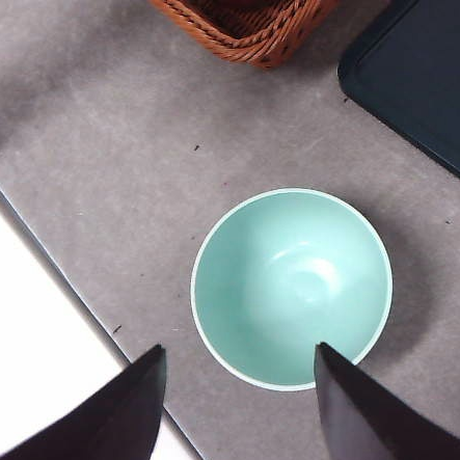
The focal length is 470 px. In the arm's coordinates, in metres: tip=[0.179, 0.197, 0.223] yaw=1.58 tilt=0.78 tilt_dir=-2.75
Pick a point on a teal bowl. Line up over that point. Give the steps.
Teal bowl: at (293, 269)
Going straight down, the gripper lands at: (341, 393)
Offset right in the image ≈ -0.028 m
Offset up in the image ≈ 0.083 m
Image right, in the arm's axes = (cos(yaw), sin(yaw)) = (cos(1.58), sin(1.58)) = (-0.009, 1.000)
Image up, in the arm's axes = (-sin(yaw), cos(yaw)) = (-1.000, -0.009)
Move = offset right × image right + offset up × image up = -0.028 × (-0.009, 1.000) + 0.083 × (-1.000, -0.009) = (-0.083, -0.029) m
Goal = tip + move = (0.179, 0.197) + (-0.083, -0.029) = (0.096, 0.168) m
Length of the move = √((-0.083)² + (-0.029)²) = 0.088 m
Lined up before moving (within 0.02 m)? 0.088 ≥ 0.02, so no
